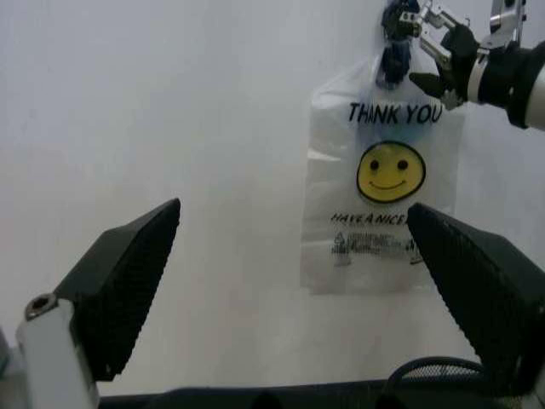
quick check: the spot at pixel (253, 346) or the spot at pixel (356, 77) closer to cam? The spot at pixel (356, 77).
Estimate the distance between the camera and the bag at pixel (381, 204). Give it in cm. 49.6 centimeters.
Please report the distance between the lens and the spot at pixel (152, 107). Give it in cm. 46.7 centimeters.
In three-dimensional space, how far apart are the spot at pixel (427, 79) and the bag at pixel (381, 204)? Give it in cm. 16.9 centimeters.
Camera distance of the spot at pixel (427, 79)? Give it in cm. 40.4 centimeters.
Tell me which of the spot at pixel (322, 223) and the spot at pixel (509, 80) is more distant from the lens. The spot at pixel (322, 223).
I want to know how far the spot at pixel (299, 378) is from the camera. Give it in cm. 54.2 centimeters.
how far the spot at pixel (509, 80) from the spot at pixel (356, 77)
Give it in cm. 20.5 centimeters.
